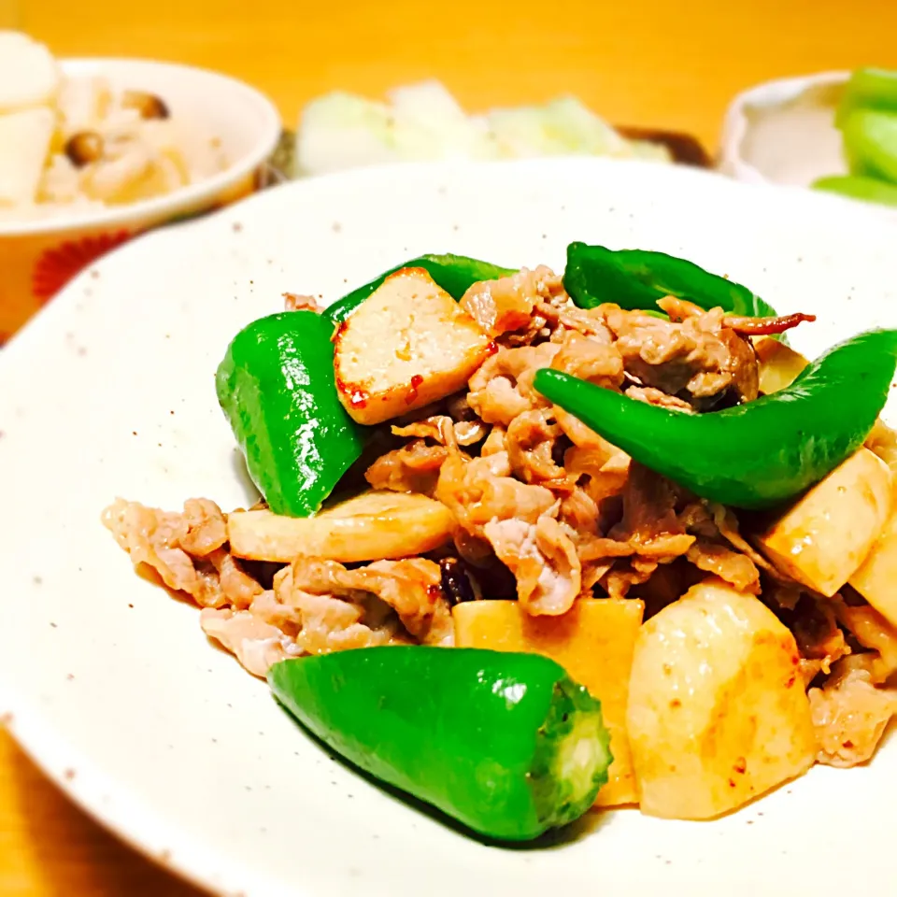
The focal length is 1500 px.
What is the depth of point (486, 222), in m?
0.332
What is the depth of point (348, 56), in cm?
56.6
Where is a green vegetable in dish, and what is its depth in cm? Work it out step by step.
Position in the image: (459, 731)
Edges: (268, 675), (605, 773)
Span in pixels = √((605 - 268)² + (773 - 675)²) = 351 px
Actual span ≈ 5.5 cm
Distance from the camera = focal length · actual span / span in pixels = 1500 · 5.5 / 351 = 23.5 cm
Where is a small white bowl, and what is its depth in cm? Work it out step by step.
Position in the image: (784, 131)
Edges: (719, 167), (848, 76)
Span in pixels = √((848 - 719)² + (167 - 76)²) = 158 px
Actual span ≈ 5.0 cm
Distance from the camera = focal length · actual span / span in pixels = 1500 · 5.0 / 158 = 47.5 cm
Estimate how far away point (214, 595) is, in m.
0.269
